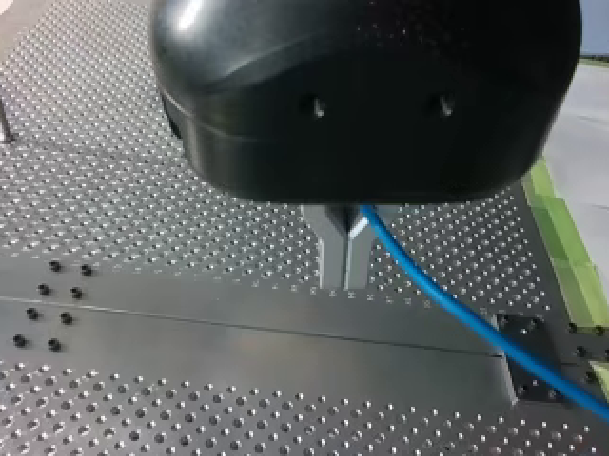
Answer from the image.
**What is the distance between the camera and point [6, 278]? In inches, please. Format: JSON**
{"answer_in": 21.7}

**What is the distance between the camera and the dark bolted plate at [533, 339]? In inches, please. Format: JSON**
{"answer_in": 22.8}

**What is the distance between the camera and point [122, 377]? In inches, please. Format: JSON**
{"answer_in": 19.4}

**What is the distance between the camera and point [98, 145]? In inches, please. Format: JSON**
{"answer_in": 28.2}

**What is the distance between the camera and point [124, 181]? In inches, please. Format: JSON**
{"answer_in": 26.6}

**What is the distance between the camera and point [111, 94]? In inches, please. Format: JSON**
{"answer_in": 31.7}

